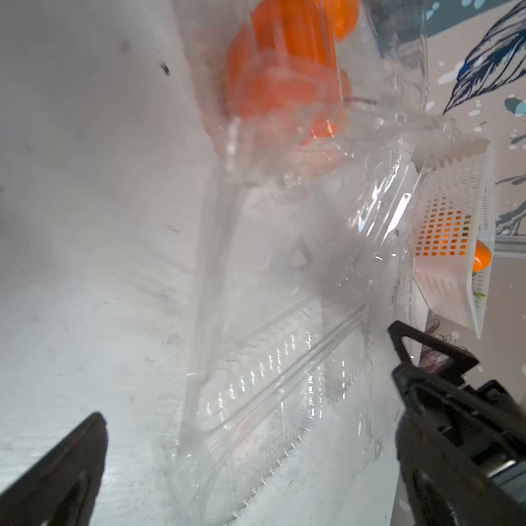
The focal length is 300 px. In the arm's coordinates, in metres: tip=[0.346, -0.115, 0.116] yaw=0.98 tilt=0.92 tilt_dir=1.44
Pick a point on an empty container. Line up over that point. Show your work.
Empty container: at (286, 365)
Going straight down, the gripper lands at: (109, 343)
Error right in the picture ≈ 0.164 m
Error up in the picture ≈ -0.071 m
Picture right, in the arm's axes = (cos(yaw), sin(yaw)) = (cos(0.98), sin(0.98)) = (0.557, 0.830)
Picture up, in the arm's axes = (-sin(yaw), cos(yaw)) = (-0.830, 0.557)
Move = error right × picture right + error up × picture up = 0.164 × (0.557, 0.830) + (-0.071) × (-0.830, 0.557) = (0.150, 0.097) m
Target = tip + move = (0.346, -0.115) + (0.150, 0.097) = (0.496, -0.018) m
Length of the move = √(0.150² + 0.097²) = 0.179 m
Lined up before the move (within 0.02 m)? 0.179 ≥ 0.02, so no
